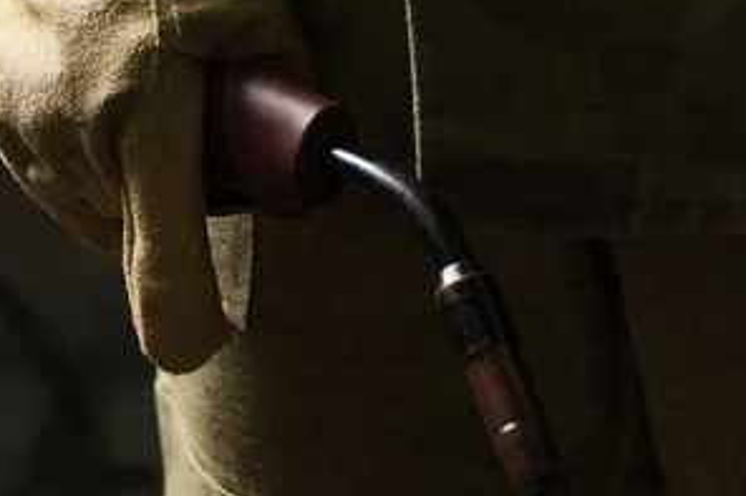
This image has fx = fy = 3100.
[INFO] true width of the glove finger located at [172, 227]: 29 mm
[INFO] true width of the brown torch handle: 52 mm
[INFO] object length the glove finger located at [172, 227]: 111 mm
